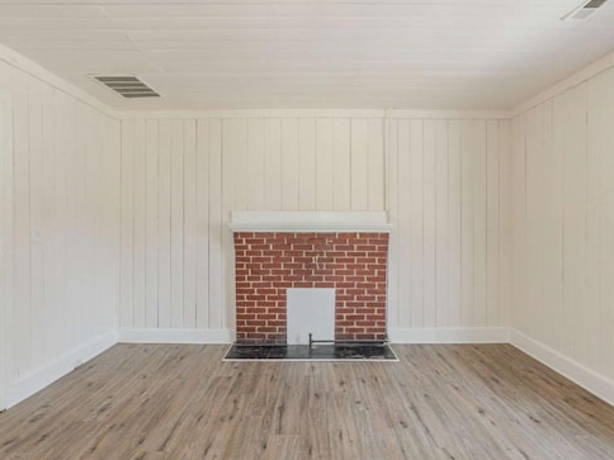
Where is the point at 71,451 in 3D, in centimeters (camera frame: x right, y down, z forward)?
(-138, 130, 231)

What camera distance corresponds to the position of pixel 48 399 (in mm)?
3000

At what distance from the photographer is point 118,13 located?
7.84 ft

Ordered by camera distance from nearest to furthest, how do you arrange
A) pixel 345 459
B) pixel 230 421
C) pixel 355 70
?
pixel 345 459, pixel 230 421, pixel 355 70

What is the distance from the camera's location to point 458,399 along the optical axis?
2962 millimetres

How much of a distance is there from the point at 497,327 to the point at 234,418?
10.4 feet

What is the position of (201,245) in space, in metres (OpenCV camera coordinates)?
(-1.19, 0.17, 4.45)

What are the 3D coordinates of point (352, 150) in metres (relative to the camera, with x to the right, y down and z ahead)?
(0.51, -0.90, 4.43)

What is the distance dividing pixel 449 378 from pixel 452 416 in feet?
2.31

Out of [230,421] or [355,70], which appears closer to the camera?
[230,421]

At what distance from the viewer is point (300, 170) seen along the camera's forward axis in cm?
443

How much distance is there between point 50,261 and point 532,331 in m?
4.59

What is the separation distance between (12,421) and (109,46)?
2.68 metres

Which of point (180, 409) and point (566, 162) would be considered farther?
point (566, 162)

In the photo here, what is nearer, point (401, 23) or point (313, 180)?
point (401, 23)

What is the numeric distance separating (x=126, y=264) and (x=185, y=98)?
6.46 feet

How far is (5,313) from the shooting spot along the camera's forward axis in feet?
9.39

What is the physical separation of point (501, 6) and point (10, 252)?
369 cm

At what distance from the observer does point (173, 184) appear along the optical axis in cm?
445

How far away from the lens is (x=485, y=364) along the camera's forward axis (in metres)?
3.71

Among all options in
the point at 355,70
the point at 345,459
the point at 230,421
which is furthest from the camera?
the point at 355,70

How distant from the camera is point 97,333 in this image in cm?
409

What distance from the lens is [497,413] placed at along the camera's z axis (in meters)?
2.74
